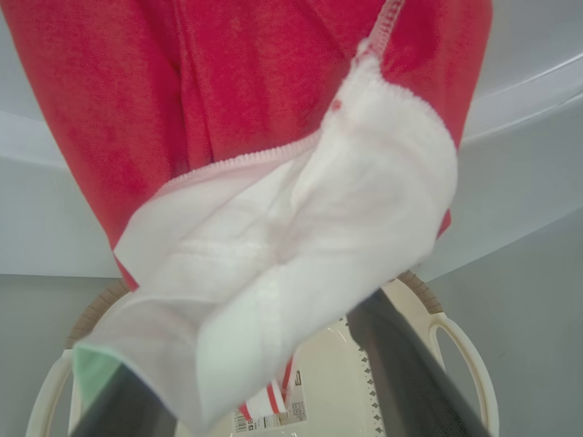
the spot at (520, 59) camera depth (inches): 5.2
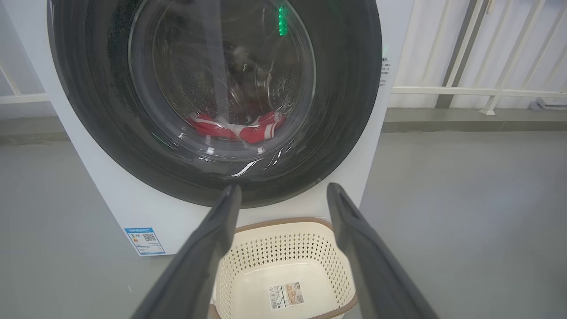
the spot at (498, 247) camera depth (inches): 25.4
